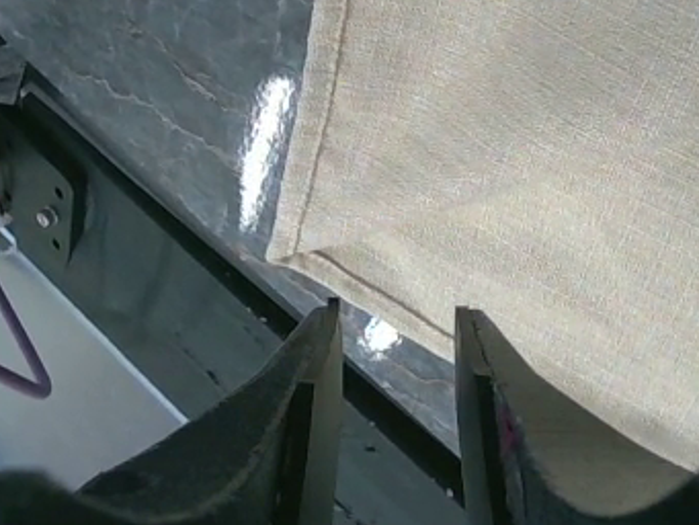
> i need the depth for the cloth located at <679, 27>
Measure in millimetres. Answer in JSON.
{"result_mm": 179}
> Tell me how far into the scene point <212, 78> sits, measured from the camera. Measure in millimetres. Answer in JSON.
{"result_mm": 299}
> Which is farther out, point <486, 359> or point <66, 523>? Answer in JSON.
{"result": "point <486, 359>"}
